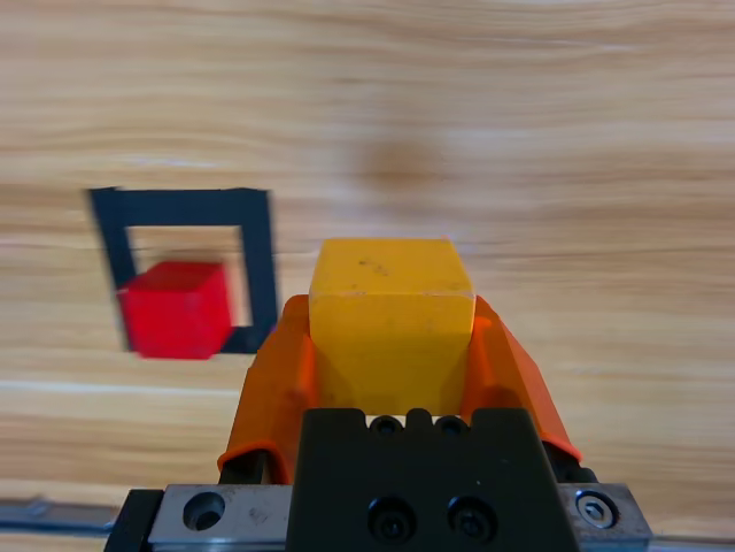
lens-to-red cube located at 171,308 distance:
22 centimeters
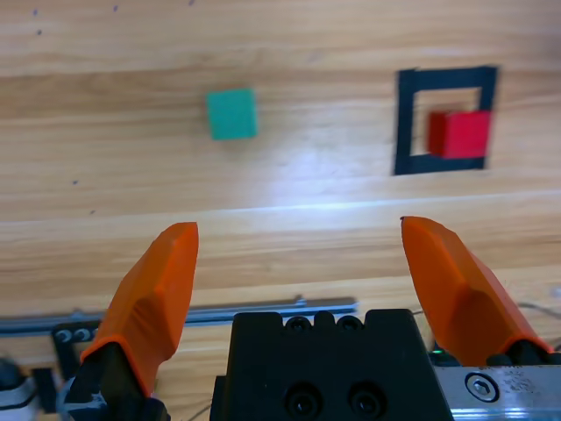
lens-to-green cube located at 231,112 distance:
29 centimeters
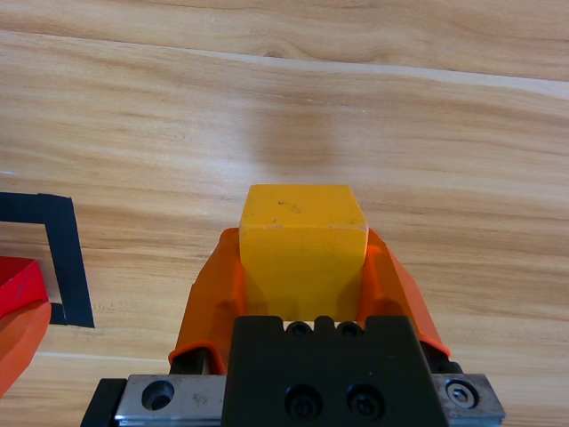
lens-to-yellow cube located at 302,248 distance:
12 centimeters
